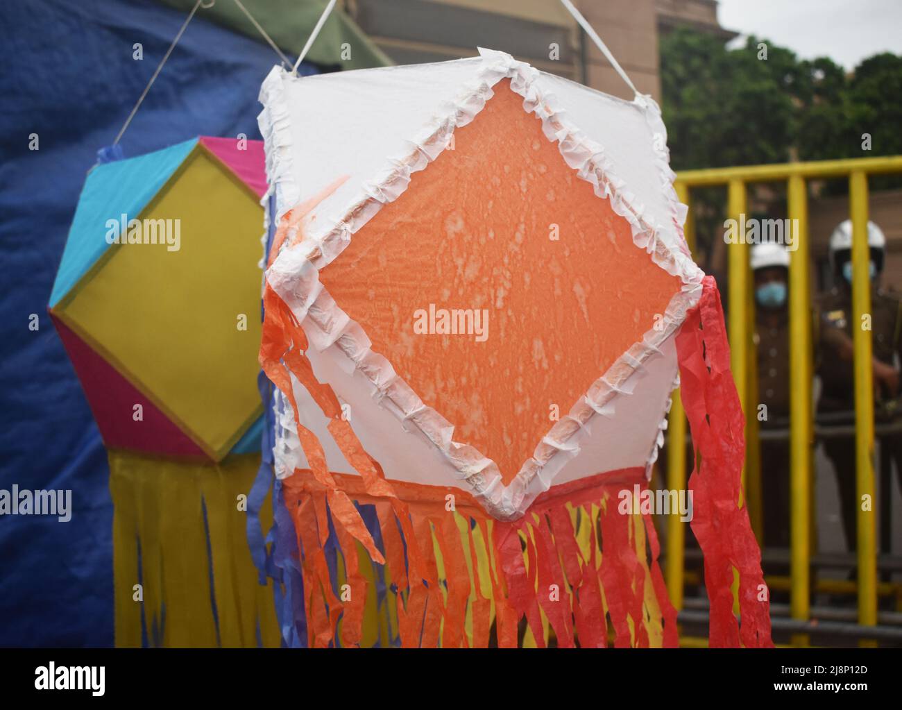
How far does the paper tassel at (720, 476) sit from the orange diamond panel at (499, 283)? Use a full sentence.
The paper tassel at (720, 476) lies at a distance from the orange diamond panel at (499, 283) of about 0.32m.

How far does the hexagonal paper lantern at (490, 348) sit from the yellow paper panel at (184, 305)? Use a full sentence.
The hexagonal paper lantern at (490, 348) lies at a distance from the yellow paper panel at (184, 305) of about 0.40m.

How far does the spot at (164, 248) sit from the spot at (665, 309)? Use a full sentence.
The spot at (164, 248) lies at a distance from the spot at (665, 309) of about 0.58m.

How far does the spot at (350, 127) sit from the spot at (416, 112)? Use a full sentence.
The spot at (350, 127) lies at a distance from the spot at (416, 112) of about 0.07m.

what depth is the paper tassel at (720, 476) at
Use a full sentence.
In camera coordinates, the paper tassel at (720, 476) has a depth of 1.53m.

